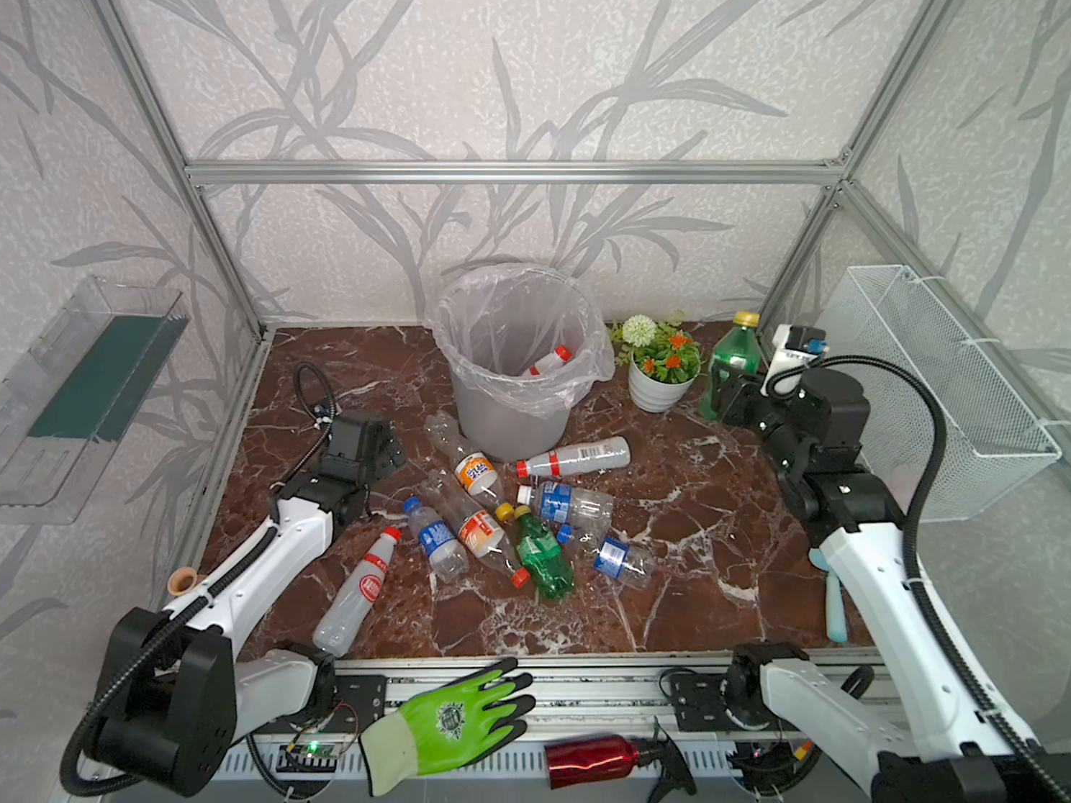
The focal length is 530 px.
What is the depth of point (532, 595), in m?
0.849
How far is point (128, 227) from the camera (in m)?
0.846
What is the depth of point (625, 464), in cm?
96.7
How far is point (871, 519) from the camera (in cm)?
49.9
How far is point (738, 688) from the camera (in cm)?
66.9
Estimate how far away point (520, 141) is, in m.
0.941
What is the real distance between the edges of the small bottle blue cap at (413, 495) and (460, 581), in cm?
16.9
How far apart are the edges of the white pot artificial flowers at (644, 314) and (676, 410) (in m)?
0.205
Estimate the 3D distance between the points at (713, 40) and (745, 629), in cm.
91.3
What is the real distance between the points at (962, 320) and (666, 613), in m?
0.593
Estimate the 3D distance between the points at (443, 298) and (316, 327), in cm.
48.9
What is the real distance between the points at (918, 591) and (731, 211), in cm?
79.6
